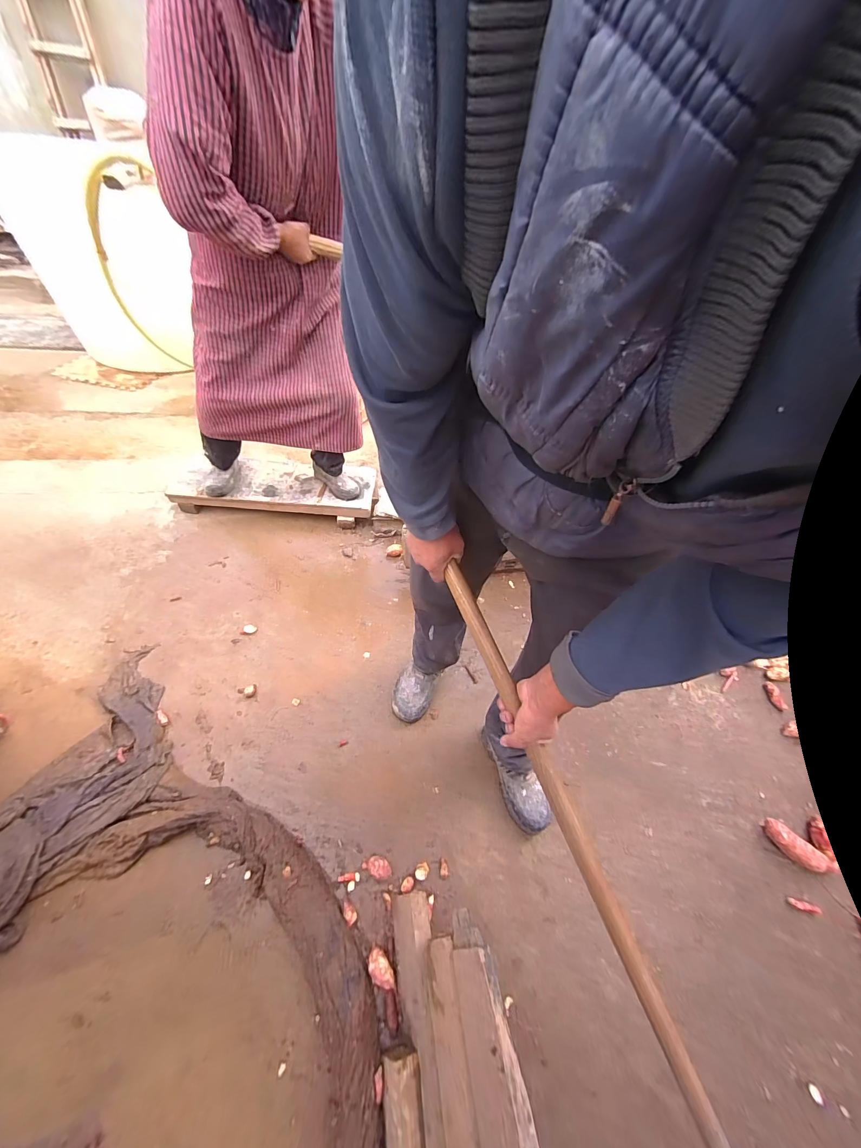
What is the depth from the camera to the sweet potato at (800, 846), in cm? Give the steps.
Edge pixels: (764, 819), (838, 872)
Actual size across the view: about 23.4 cm
Size in pixels = sqrt((838 - 764)^2 + (872 - 819)^2) = 91 px
Focal length: about 370 px
Distance = focal length * actual size / size in pixels = 370 * 23.4 / 91 = 95.1 cm
